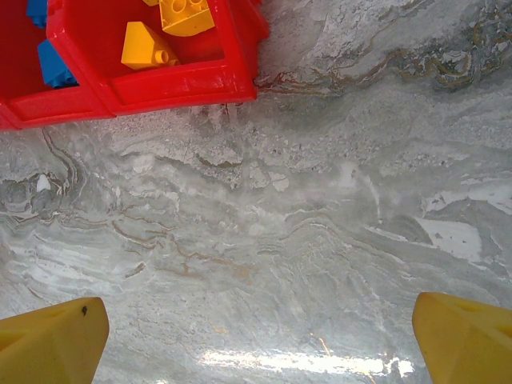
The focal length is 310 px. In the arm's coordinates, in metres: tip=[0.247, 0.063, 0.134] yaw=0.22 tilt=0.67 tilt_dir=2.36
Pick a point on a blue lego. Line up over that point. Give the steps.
Blue lego: at (58, 76)
Spot straight below the gripper: (332, 263)
Error right in the picture ≈ -0.219 m
Error up in the picture ≈ 0.158 m
Picture right, in the arm's axes = (cos(yaw), sin(yaw)) = (cos(0.22), sin(0.22)) = (0.976, 0.218)
Picture up, in the arm's axes = (-sin(yaw), cos(yaw)) = (-0.218, 0.976)
Move = error right × picture right + error up × picture up = -0.219 × (0.976, 0.218) + 0.158 × (-0.218, 0.976) = (-0.248, 0.106) m
Target = tip + move = (0.247, 0.063) + (-0.248, 0.106) = (-0.001, 0.169) m
Distance to move = √((-0.248)² + 0.106²) = 0.270 m
Lined up before moving (within 0.02 m)? 0.270 ≥ 0.02, so no
